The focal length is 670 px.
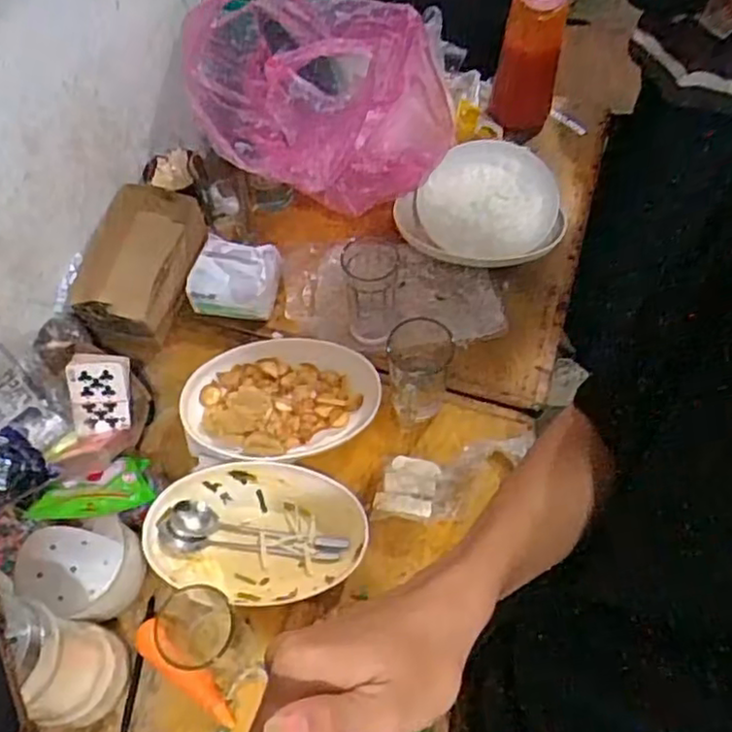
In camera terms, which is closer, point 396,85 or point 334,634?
point 334,634

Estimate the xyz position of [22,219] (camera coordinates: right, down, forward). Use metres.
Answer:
(-0.377, -0.160, 0.737)

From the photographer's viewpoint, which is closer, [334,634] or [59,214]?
[334,634]

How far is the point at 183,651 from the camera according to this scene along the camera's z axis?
646 mm

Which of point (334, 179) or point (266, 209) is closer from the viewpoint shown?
point (334, 179)

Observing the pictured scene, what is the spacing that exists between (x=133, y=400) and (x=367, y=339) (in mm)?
293

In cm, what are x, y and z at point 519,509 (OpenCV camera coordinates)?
(8.9, 8.2, 38.7)

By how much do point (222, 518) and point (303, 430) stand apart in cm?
13.5

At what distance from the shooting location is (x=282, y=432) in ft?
2.60

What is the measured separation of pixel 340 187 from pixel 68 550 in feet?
1.70

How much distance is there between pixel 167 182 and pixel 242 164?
0.13m

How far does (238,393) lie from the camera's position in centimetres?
80.2

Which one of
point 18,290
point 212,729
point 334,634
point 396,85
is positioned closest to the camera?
point 334,634

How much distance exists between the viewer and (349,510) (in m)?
0.74

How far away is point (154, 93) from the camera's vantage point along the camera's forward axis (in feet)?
2.76

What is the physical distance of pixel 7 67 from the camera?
640mm

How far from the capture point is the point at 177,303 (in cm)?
84.1

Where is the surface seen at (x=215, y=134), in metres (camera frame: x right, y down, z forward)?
(-0.176, -0.270, 0.784)

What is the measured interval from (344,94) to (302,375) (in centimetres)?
34.4

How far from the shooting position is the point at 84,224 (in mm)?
832

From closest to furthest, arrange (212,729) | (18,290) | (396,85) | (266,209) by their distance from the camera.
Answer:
(212,729) < (18,290) < (396,85) < (266,209)

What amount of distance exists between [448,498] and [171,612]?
30.9cm

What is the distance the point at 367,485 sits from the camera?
2.478 ft
